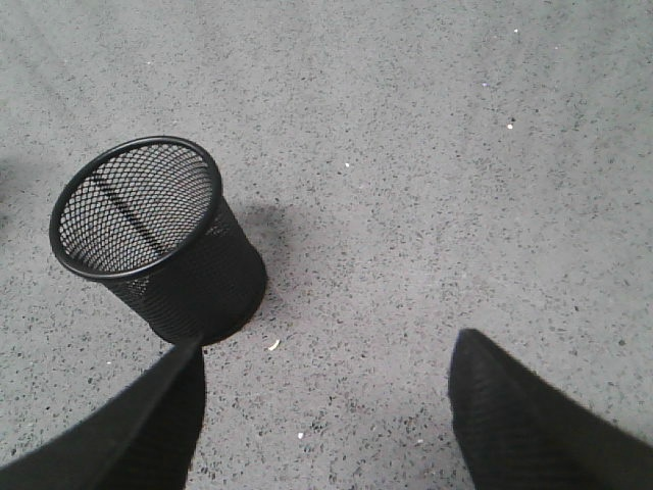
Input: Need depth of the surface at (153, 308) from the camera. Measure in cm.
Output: approximately 26.4 centimetres
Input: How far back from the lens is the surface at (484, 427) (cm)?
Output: approximately 9.5 centimetres
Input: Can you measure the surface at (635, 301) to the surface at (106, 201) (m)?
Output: approximately 0.302 metres
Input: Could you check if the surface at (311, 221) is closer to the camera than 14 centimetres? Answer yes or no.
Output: no
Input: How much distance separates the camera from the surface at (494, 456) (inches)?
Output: approximately 3.6 inches
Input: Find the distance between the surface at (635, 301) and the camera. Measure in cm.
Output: approximately 28.0 centimetres
